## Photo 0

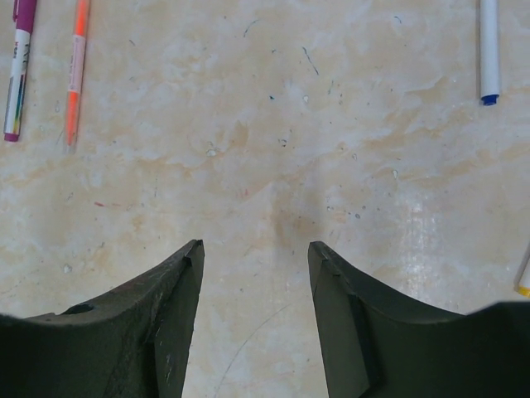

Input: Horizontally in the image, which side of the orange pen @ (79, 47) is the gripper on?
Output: right
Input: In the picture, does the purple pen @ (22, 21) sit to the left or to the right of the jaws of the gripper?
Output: left
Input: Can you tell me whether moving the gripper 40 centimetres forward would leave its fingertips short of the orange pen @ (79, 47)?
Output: Nope.
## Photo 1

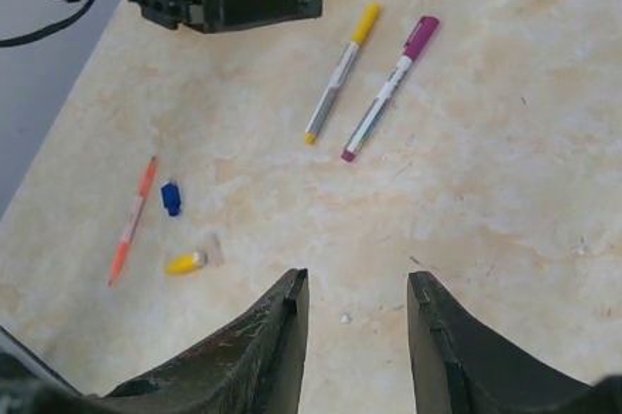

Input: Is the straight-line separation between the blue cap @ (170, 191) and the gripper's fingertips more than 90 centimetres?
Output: Nope.
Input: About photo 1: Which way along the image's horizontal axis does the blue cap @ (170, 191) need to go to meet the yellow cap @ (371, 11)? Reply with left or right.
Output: right
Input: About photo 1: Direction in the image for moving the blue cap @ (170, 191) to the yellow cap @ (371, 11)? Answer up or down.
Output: up
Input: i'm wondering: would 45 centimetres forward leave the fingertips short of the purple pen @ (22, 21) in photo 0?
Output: Nope.
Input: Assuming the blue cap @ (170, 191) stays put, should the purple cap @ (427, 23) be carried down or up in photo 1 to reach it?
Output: down
